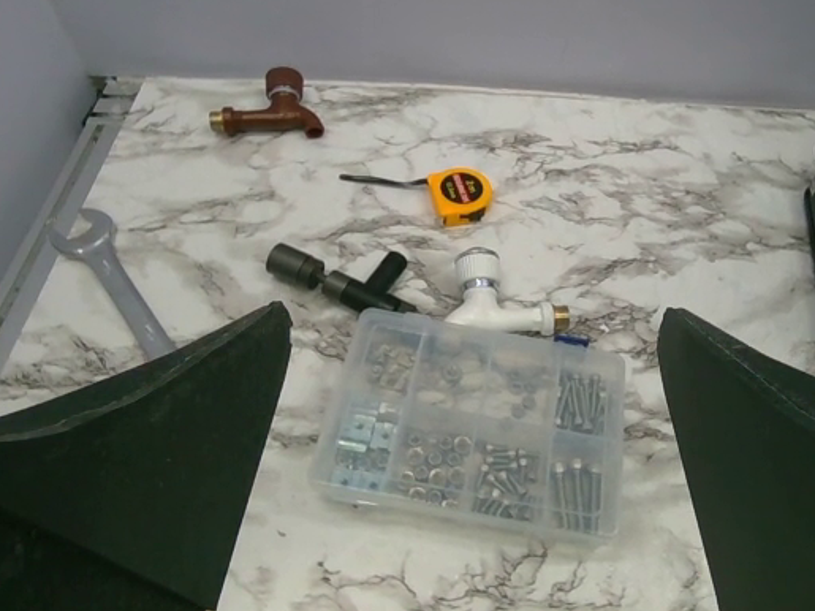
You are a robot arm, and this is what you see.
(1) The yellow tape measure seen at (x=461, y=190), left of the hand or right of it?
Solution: left
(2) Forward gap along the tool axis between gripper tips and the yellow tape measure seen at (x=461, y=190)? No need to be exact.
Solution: 33 centimetres
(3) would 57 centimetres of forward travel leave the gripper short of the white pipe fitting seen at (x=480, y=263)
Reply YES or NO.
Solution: NO
